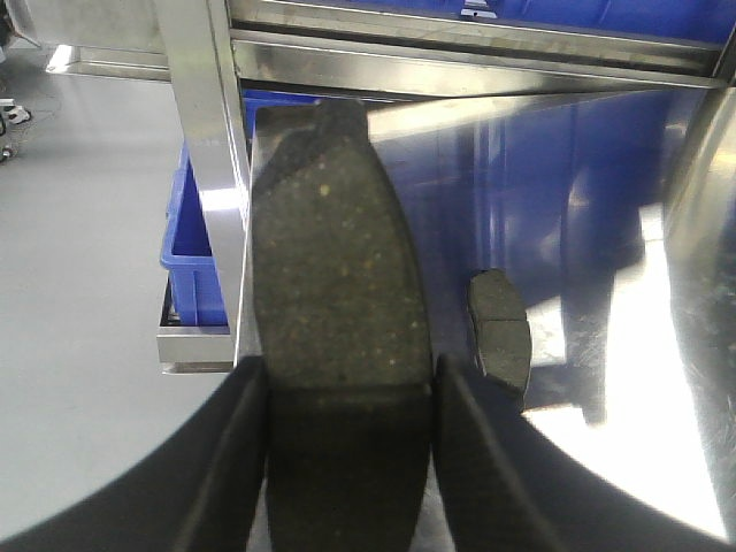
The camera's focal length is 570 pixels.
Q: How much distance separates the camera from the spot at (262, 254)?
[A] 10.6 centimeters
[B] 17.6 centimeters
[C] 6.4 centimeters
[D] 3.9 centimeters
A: A
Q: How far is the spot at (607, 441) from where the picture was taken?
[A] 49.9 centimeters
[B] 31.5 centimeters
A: B
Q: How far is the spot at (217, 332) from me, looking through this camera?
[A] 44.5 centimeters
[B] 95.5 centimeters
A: B
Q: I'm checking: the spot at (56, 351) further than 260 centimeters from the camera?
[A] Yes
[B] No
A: B
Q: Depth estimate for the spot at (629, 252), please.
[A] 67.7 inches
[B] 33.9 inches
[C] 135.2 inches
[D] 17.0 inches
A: D
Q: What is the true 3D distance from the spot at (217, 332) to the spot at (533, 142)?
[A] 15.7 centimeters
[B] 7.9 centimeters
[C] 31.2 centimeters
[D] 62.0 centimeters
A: D
